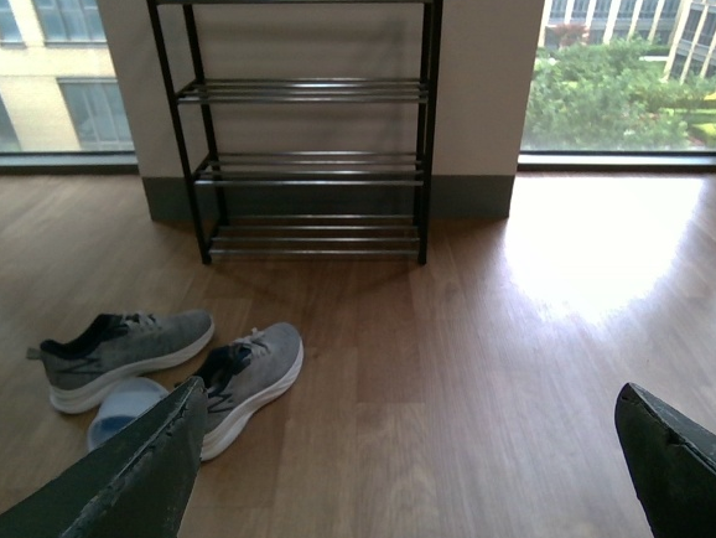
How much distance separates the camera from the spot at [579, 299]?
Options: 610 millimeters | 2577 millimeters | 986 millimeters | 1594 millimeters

986 millimeters

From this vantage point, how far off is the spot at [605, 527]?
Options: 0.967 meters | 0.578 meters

0.578 meters

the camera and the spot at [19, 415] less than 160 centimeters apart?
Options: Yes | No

Yes

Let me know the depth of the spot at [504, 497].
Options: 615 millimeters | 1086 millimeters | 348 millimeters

615 millimeters

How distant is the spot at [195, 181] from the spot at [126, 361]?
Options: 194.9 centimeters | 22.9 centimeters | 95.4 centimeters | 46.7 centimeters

46.7 centimeters

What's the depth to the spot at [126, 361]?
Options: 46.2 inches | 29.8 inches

29.8 inches

